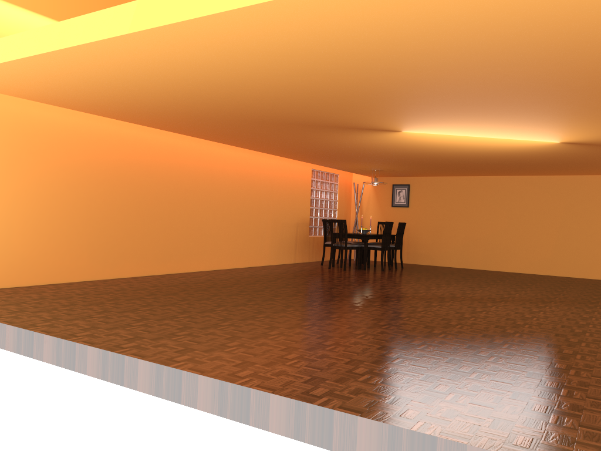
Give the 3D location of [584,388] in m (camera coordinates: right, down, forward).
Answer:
(1.38, 0.79, 2.53)

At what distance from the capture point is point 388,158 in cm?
755

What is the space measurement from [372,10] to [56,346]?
255cm

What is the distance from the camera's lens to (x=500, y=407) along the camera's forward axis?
86.6 inches

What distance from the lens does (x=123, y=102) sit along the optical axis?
14.8ft

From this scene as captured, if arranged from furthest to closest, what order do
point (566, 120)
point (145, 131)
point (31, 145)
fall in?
point (145, 131)
point (31, 145)
point (566, 120)

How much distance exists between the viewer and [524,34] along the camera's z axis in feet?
8.38

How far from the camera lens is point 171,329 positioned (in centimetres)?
345

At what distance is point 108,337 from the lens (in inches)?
124

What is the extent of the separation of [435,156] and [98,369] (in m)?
5.48

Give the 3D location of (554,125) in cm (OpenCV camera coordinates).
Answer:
(230, -91, 471)

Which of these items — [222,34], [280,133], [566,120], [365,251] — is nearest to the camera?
[222,34]

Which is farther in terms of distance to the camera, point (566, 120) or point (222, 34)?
point (566, 120)

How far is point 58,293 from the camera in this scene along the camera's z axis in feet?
15.4

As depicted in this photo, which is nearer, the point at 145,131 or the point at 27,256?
the point at 27,256

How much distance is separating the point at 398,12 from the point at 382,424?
1767 mm

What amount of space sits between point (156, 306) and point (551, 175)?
7.31 m

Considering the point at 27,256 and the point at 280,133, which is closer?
the point at 27,256

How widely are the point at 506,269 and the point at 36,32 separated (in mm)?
8309

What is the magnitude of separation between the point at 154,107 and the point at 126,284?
6.38 feet

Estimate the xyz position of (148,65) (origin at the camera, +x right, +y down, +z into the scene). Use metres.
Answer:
(-0.99, -1.03, 3.37)

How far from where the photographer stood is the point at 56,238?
533 centimetres

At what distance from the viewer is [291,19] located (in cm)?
250
